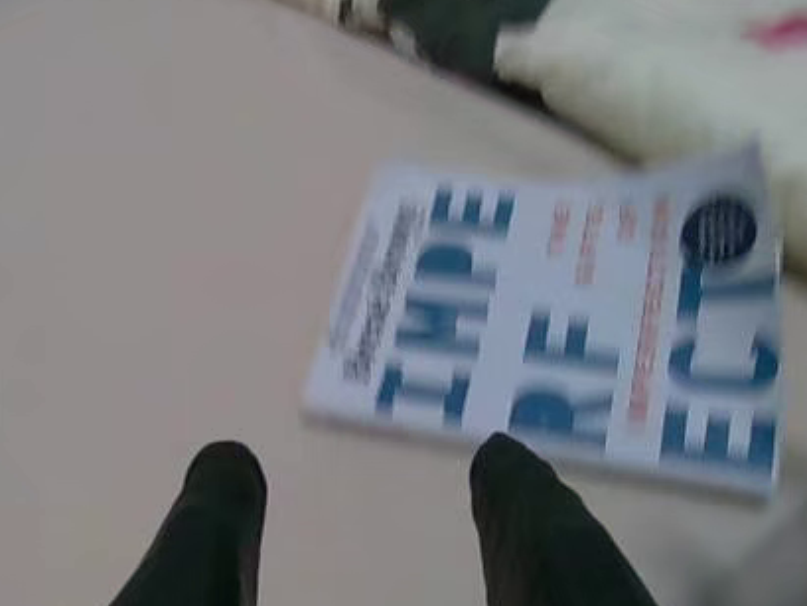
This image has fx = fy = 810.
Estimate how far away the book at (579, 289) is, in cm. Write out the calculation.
True size ≈ 18.7 cm
Opposite edges: (352, 250), (777, 324)
Size in the image = sqrt((777 - 352)^2 + (324 - 250)^2) = 431 px
Depth = focal length * true size / size in the image = 810 * 18.7 / 431 = 35.1 cm
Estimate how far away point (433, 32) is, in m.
0.52
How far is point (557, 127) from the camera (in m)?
0.47
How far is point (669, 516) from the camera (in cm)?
30.4
